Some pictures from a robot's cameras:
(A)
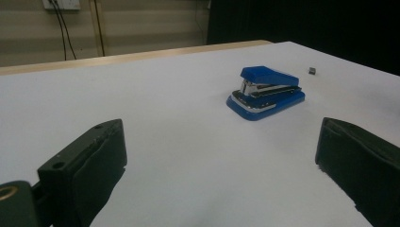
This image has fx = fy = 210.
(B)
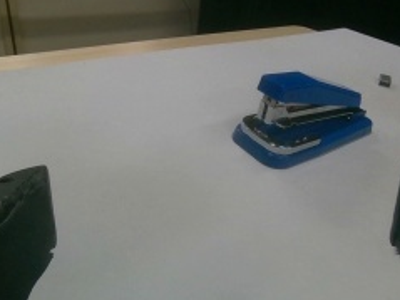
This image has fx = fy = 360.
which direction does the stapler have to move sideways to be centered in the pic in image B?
left

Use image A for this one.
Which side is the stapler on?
right

